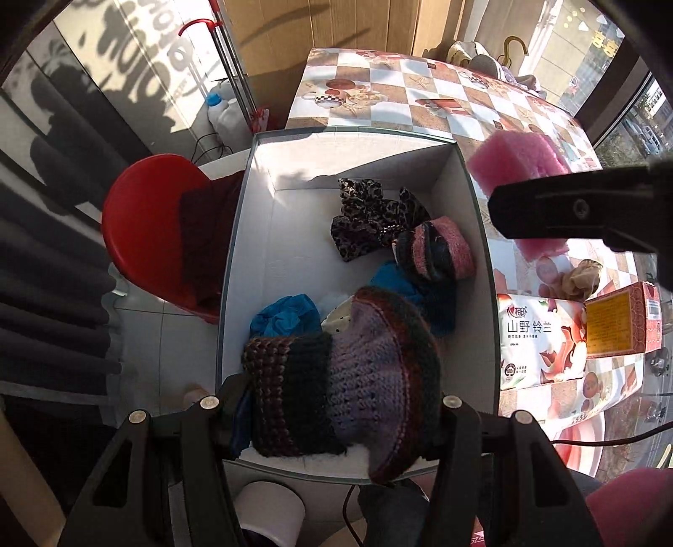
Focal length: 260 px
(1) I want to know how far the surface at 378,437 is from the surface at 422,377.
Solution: 24 mm
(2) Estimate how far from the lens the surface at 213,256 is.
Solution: 547 mm
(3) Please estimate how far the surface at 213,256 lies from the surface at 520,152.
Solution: 589 mm
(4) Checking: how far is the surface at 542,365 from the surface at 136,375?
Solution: 1193 mm
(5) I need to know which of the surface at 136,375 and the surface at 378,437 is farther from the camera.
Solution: the surface at 136,375
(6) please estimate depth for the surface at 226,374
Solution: 169 mm
